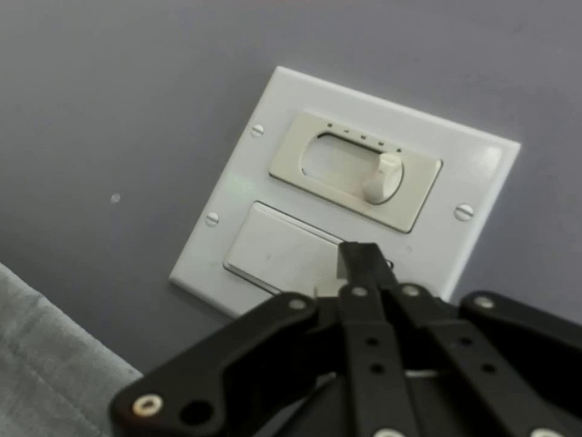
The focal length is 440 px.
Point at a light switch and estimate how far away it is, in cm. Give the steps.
Pixel: (282, 248)
Edges: (269, 291), (302, 221)
Size in the image = √((302 − 269)² + (291 − 221)²) = 77 px
Real size ≈ 3.2 cm
Distance from the camera = focal length × real size ÷ size in the image = 440 × 3.2 ÷ 77 = 18.3 cm
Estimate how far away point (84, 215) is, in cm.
23.0
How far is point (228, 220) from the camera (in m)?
0.20
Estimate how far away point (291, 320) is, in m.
0.11
